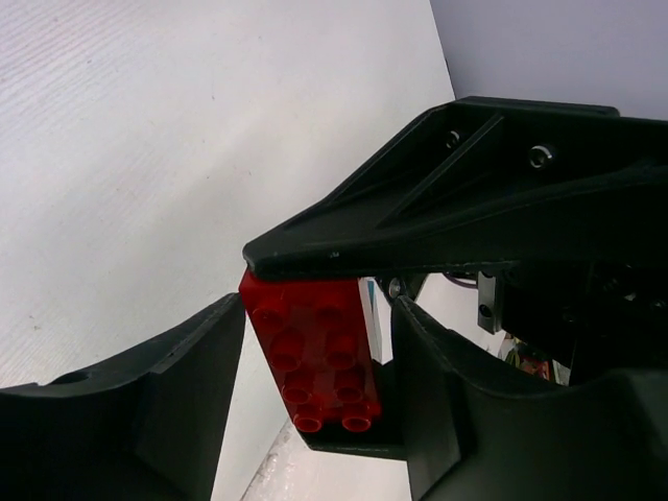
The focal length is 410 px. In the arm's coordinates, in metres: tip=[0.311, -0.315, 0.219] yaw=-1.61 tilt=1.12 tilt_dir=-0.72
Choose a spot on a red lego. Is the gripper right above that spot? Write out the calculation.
Red lego: at (311, 326)
Spot straight below the gripper: (95, 263)
Gap right in the picture ≈ -0.029 m (measured parallel to the ground, though from here the point appears right of the landing spot)
Gap up in the picture ≈ 0.002 m
Picture right, in the arm's axes = (cos(yaw), sin(yaw)) = (cos(-1.61), sin(-1.61)) = (-0.039, -0.999)
Picture up, in the arm's axes = (-sin(yaw), cos(yaw)) = (0.999, -0.039)
Move = gap right × picture right + gap up × picture up = -0.029 × (-0.039, -0.999) + 0.002 × (0.999, -0.039) = (0.003, 0.029) m
New position = tip + move = (0.311, -0.315) + (0.003, 0.029) = (0.314, -0.286) m
Length of the move = √(0.003² + 0.029²) = 0.029 m
Lined up (within 0.02 m)? 0.029 ≥ 0.02, so no
